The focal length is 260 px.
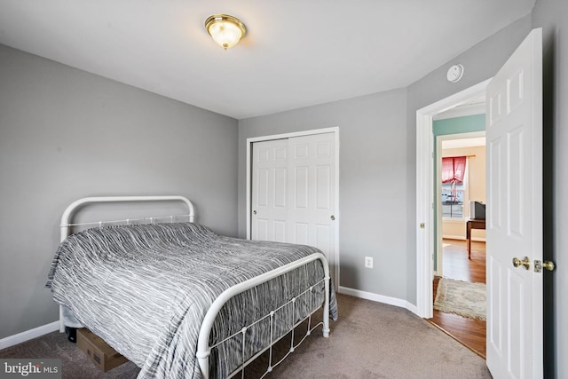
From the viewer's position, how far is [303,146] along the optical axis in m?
3.67

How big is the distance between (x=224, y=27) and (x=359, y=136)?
2019 mm

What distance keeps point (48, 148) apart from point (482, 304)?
4.64 metres

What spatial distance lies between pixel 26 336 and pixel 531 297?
352 centimetres

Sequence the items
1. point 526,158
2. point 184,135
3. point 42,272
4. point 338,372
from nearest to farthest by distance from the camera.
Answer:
point 526,158, point 338,372, point 42,272, point 184,135

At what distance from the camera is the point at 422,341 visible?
226cm

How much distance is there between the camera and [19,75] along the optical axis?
2.16 m

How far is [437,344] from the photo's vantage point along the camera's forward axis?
7.23 ft

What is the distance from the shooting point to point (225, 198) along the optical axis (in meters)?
4.05

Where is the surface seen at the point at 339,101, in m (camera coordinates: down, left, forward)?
(-1.13, -0.71, 3.38)

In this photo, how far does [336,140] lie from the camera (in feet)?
11.1

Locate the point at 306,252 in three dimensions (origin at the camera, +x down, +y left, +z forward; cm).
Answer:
(53, -19, 223)

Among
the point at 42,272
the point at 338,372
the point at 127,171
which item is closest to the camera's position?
the point at 338,372

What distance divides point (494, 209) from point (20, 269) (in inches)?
142

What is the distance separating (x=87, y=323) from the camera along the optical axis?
1.84 meters

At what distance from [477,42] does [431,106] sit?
600mm

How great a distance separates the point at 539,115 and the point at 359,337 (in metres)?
2.03

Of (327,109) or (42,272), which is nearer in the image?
(42,272)

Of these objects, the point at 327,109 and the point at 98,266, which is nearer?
the point at 98,266

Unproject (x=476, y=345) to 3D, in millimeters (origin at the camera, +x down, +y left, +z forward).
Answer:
(1298, -1596, 2188)

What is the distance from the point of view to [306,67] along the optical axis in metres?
2.47

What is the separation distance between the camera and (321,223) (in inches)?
139

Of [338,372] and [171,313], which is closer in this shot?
[171,313]
